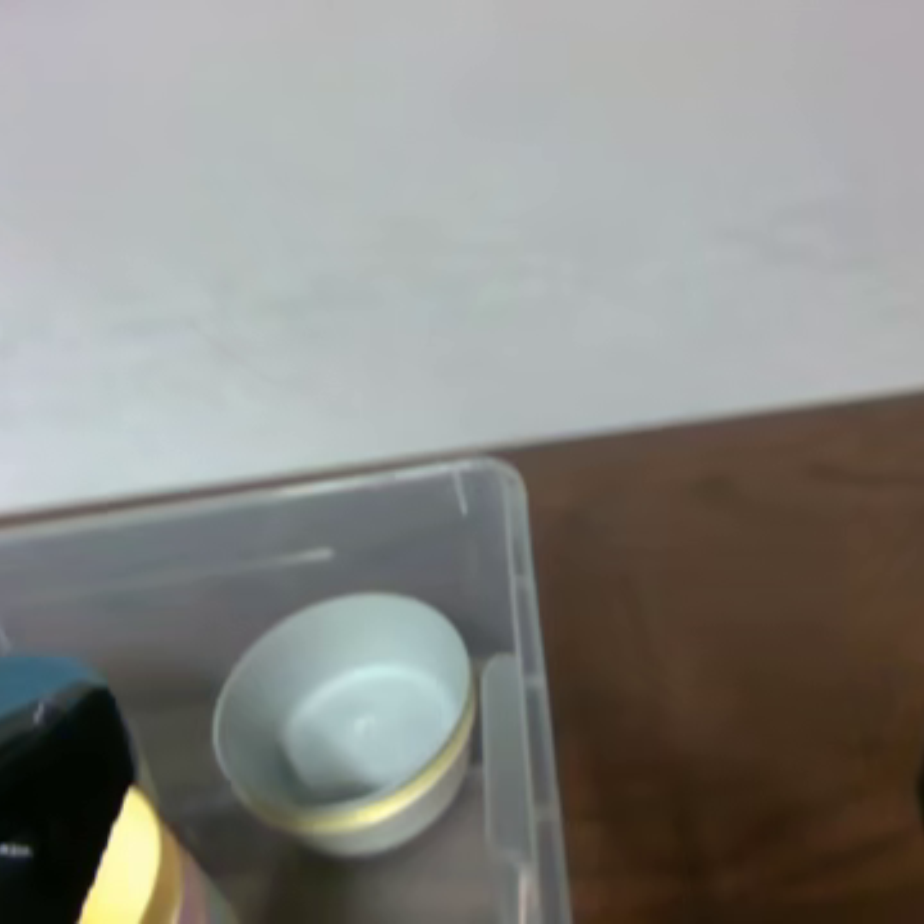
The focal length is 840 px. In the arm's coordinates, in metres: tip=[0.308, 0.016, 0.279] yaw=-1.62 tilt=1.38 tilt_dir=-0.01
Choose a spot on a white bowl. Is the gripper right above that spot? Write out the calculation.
White bowl: pixel (345, 704)
Where the gripper would land: below the picture
Error right in the picture ≈ -0.138 m
Error up in the picture ≈ 0.220 m
Picture right, in the arm's axes = (cos(yaw), sin(yaw)) = (cos(-1.62), sin(-1.62)) = (-0.049, -0.999)
Picture up, in the arm's axes = (-sin(yaw), cos(yaw)) = (0.999, -0.049)
Move = error right * picture right + error up * picture up = -0.138 * (-0.049, -0.999) + 0.220 * (0.999, -0.049) = (0.227, 0.127) m
Goal = tip + move = (0.308, 0.016) + (0.227, 0.127) = (0.535, 0.143) m
Length of the move = sqrt(0.227^2 + 0.127^2) = 0.260 m
Lined up (within 0.02 m)? 0.260 >= 0.02, so no
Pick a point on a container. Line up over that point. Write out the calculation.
Container: pixel (145, 591)
Where the gripper would land: below the picture
Error right in the picture ≈ -0.228 m
Error up in the picture ≈ 0.249 m
Picture right, in the arm's axes = (cos(yaw), sin(yaw)) = (cos(-1.62), sin(-1.62)) = (-0.049, -0.999)
Picture up, in the arm's axes = (-sin(yaw), cos(yaw)) = (0.999, -0.049)
Move = error right * picture right + error up * picture up = -0.228 * (-0.049, -0.999) + 0.249 * (0.999, -0.049) = (0.260, 0.216) m
Goal = tip + move = (0.308, 0.016) + (0.260, 0.216) = (0.568, 0.232) m
Length of the move = sqrt(0.260^2 + 0.216^2) = 0.338 m
Lined up before the move (within 0.02 m)? 0.338 >= 0.02, so no
